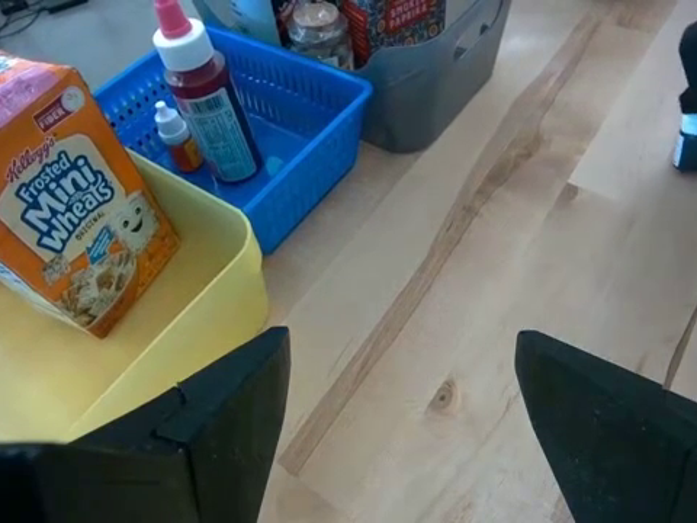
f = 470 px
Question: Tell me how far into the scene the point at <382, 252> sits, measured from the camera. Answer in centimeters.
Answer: about 26.9 centimeters

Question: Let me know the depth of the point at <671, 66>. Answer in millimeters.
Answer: about 325 millimeters

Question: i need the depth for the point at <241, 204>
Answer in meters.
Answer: about 0.301 meters

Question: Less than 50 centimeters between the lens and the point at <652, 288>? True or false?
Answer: true

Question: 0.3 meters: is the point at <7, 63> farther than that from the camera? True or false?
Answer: false

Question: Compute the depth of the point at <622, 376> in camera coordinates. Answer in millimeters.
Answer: about 78 millimeters

